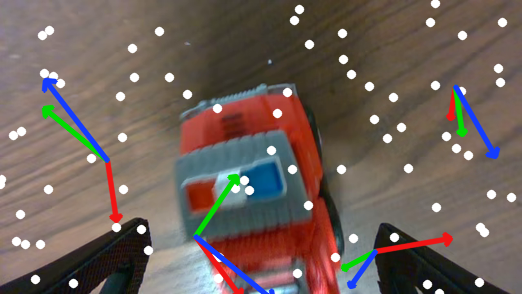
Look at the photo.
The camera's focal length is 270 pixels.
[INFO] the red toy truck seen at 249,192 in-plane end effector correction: left 0 in, then up 1 in
